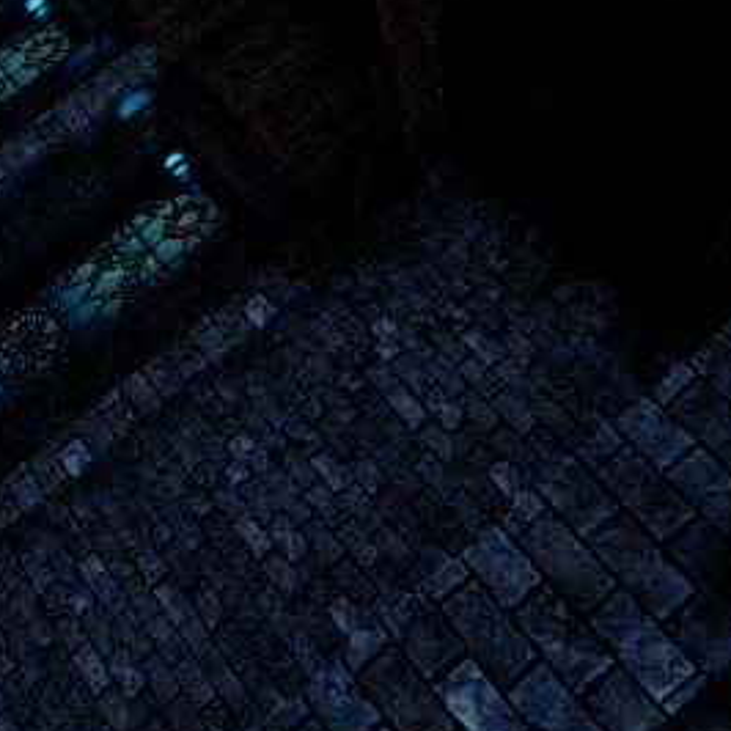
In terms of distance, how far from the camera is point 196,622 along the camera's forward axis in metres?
6.65

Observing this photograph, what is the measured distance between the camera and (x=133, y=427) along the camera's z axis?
724 centimetres

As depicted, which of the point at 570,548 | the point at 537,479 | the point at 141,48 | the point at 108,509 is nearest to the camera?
the point at 570,548

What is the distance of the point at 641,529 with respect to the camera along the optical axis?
10.4ft

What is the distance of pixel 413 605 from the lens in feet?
10.6

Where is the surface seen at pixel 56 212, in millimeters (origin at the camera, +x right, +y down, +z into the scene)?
(-3051, -1517, 8469)

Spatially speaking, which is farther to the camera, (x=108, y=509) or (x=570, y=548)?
(x=108, y=509)

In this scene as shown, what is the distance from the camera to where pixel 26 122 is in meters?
8.94

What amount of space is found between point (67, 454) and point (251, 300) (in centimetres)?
199

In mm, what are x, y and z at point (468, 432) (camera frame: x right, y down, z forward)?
(776, 498, 6806)

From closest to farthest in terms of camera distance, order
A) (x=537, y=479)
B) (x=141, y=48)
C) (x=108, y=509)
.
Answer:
(x=537, y=479) < (x=108, y=509) < (x=141, y=48)

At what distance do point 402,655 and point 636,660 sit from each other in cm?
79

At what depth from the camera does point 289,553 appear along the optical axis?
671cm

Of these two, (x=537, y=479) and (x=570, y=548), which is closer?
(x=570, y=548)

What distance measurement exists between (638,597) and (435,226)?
15.8ft

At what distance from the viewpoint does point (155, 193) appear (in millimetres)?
8638

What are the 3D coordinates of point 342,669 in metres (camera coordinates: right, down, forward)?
(-0.09, 1.07, 3.18)

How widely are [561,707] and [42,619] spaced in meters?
5.04

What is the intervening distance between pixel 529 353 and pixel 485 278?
2.43 ft

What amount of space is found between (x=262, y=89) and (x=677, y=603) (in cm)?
655

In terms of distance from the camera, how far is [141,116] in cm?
871

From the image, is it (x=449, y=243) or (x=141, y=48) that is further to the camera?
(x=141, y=48)

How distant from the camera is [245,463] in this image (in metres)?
7.02
